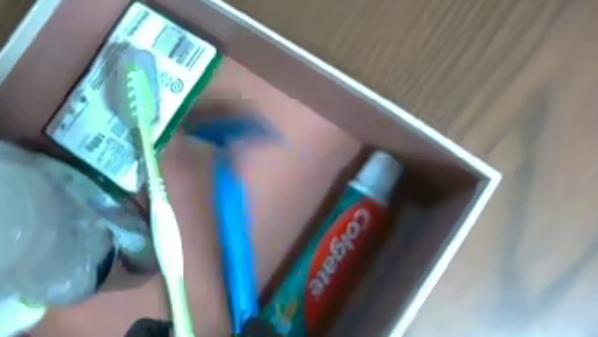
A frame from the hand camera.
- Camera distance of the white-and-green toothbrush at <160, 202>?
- Along the camera's viewing axis, the white-and-green toothbrush at <160, 202> is 275 millimetres out.
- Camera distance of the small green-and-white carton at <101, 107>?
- Along the camera's viewing axis, the small green-and-white carton at <101, 107> is 289 millimetres out.
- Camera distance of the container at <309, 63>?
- Along the camera's viewing axis, the container at <309, 63> is 231 millimetres out.
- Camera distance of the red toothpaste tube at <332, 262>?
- Along the camera's viewing axis, the red toothpaste tube at <332, 262> is 293 millimetres out.
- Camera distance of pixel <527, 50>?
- Along the camera's viewing axis, pixel <527, 50> is 325 millimetres out.
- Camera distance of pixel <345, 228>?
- Along the camera's viewing axis, pixel <345, 228> is 294 millimetres out.
